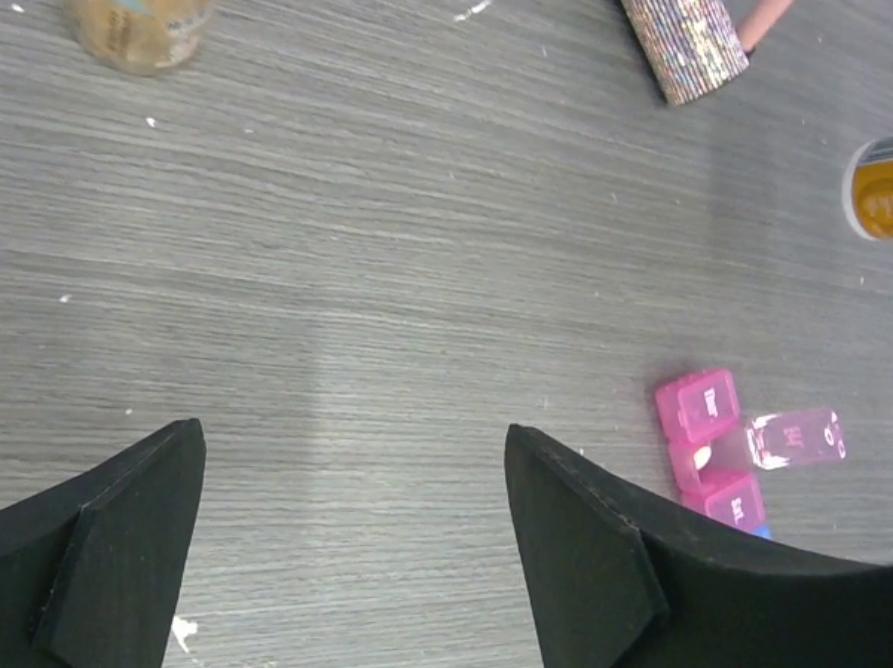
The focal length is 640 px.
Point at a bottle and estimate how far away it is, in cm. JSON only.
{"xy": [138, 33], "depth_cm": 20.9}
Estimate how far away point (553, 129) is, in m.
0.31
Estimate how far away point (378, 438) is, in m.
0.27
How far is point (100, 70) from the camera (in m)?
0.23
